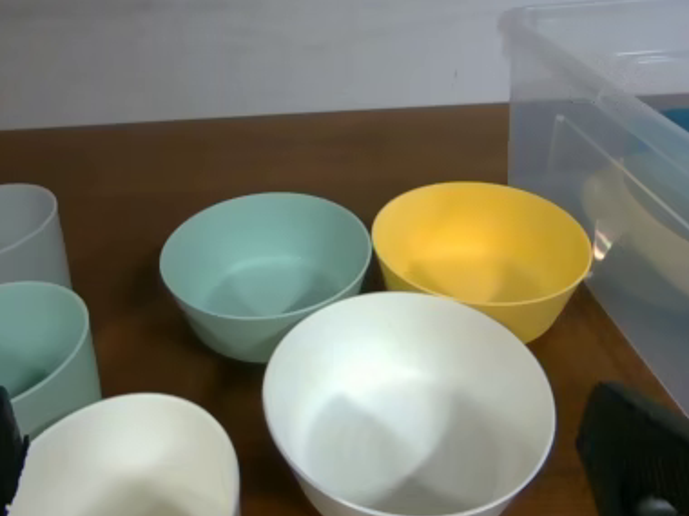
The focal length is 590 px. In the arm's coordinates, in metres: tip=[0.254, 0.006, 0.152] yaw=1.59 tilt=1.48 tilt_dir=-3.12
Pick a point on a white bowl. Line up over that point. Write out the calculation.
White bowl: pixel (410, 402)
Going straight down, the gripper lands: below the image
Error right in the image ≈ 0.042 m
Error up in the image ≈ 0.129 m
Image right, in the arm's axes = (cos(yaw), sin(yaw)) = (cos(1.59), sin(1.59)) = (-0.019, 1.000)
Image up, in the arm's axes = (-sin(yaw), cos(yaw)) = (-1.000, -0.019)
Move = error right × image right + error up × image up = 0.042 × (-0.019, 1.000) + 0.129 × (-1.000, -0.019) = (-0.130, 0.040) m
New position = tip + move = (0.254, 0.006) + (-0.130, 0.040) = (0.124, 0.046) m
Length of the move = √((-0.130)² + 0.040²) = 0.136 m
Lined up already (within 0.02 m)? 0.136 ≥ 0.02, so no
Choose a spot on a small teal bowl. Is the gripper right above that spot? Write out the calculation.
Small teal bowl: pixel (265, 258)
Going straight down, the gripper lands: below the image
Error right in the image ≈ -0.035 m
Error up in the image ≈ 0.255 m
Image right, in the arm's axes = (cos(yaw), sin(yaw)) = (cos(1.59), sin(1.59)) = (-0.019, 1.000)
Image up, in the arm's axes = (-sin(yaw), cos(yaw)) = (-1.000, -0.019)
Move = error right × image right + error up × image up = -0.035 × (-0.019, 1.000) + 0.255 × (-1.000, -0.019) = (-0.254, -0.040) m
New position = tip + move = (0.254, 0.006) + (-0.254, -0.040) = (0.000, -0.034) m
Length of the move = √((-0.254)² + (-0.040)²) = 0.257 m
Lined up (within 0.02 m)? 0.257 ≥ 0.02, so no
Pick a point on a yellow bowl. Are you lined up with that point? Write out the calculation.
Yellow bowl: pixel (479, 245)
Going straight down, the gripper lands: below the image
Error right in the image ≈ 0.107 m
Error up in the image ≈ 0.257 m
Image right, in the arm's axes = (cos(yaw), sin(yaw)) = (cos(1.59), sin(1.59)) = (-0.019, 1.000)
Image up, in the arm's axes = (-sin(yaw), cos(yaw)) = (-1.000, -0.019)
Move = error right × image right + error up × image up = 0.107 × (-0.019, 1.000) + 0.257 × (-1.000, -0.019) = (-0.259, 0.102) m
New position = tip + move = (0.254, 0.006) + (-0.259, 0.102) = (-0.005, 0.108) m
Length of the move = √((-0.259)² + 0.102²) = 0.278 m
Lined up (within 0.02 m)? 0.278 ≥ 0.02, so no
